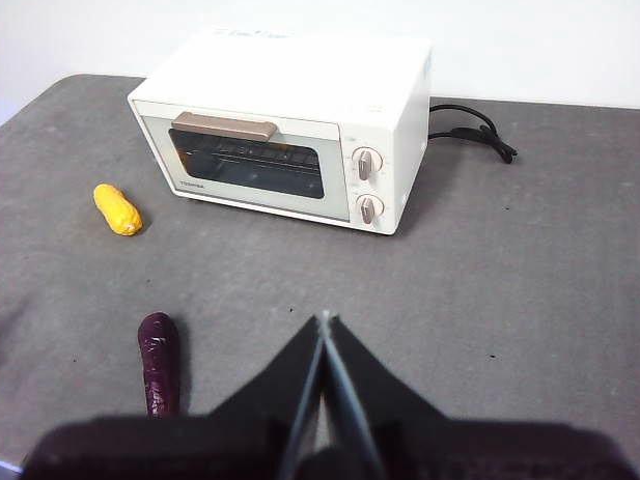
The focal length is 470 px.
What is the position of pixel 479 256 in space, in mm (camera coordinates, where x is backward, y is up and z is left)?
(-627, -22, -215)

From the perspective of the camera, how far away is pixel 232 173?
2.185ft

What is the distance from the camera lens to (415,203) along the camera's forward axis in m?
0.71

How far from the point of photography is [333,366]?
106 millimetres

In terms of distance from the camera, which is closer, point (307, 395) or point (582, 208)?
point (307, 395)

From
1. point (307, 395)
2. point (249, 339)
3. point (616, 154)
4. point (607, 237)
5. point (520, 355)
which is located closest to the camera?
point (307, 395)

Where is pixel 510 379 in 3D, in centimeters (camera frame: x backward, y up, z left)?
(-51.2, -15.3, -20.9)

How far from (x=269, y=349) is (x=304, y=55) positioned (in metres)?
0.39

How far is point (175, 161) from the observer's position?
68.4 centimetres

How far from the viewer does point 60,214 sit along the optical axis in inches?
30.63

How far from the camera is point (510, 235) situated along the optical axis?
64.6cm

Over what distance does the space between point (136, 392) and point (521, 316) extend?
46.3 cm

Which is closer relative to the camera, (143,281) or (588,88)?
(143,281)

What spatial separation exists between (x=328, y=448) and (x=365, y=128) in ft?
1.45

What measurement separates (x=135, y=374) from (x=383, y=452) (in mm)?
564

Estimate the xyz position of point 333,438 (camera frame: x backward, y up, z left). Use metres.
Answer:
(-0.114, -0.048, -0.003)

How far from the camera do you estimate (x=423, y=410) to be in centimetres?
8.3

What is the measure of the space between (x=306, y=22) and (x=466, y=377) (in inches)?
26.66

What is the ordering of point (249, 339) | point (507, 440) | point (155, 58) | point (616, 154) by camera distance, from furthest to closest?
point (155, 58), point (616, 154), point (249, 339), point (507, 440)

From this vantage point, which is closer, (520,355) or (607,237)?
(520,355)

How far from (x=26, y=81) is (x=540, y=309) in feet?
4.10

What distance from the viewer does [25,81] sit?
116.4 cm

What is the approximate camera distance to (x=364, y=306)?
596 mm
